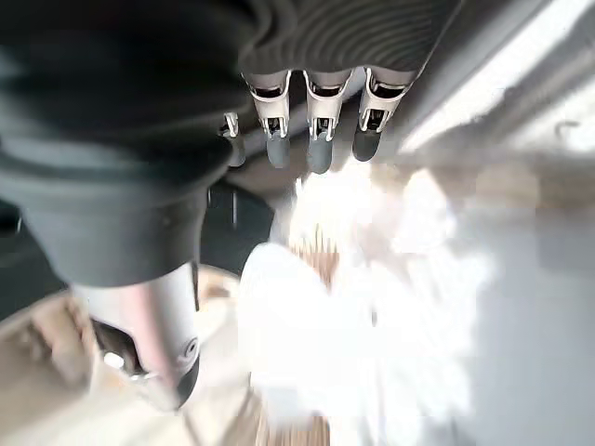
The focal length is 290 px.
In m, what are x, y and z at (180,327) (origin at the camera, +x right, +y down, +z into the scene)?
(-0.027, 0.024, 0.077)

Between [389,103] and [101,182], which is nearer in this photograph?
[101,182]

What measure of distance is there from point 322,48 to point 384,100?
0.062m

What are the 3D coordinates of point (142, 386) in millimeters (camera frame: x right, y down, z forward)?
(-39, 41, 81)

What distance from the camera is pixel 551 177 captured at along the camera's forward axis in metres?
0.153

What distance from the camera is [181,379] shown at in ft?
0.279

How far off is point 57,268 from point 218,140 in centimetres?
4.4

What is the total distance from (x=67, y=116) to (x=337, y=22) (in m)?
0.053

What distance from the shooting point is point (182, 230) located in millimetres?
65

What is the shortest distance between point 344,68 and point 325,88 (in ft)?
0.167

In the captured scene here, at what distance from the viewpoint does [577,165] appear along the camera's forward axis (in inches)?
5.66

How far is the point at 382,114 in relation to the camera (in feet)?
0.424

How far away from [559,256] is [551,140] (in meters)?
0.061

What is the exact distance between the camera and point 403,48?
0.072 m

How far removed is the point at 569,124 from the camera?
147mm

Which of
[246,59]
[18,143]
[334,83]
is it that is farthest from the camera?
[334,83]

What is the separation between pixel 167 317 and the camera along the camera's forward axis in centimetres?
7.3

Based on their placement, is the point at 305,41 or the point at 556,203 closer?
the point at 305,41

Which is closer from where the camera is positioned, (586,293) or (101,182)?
(101,182)

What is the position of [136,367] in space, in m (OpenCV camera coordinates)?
(-0.039, 0.034, 0.077)

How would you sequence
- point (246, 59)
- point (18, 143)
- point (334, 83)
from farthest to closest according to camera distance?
point (334, 83) > point (246, 59) > point (18, 143)

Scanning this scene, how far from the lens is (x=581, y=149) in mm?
142
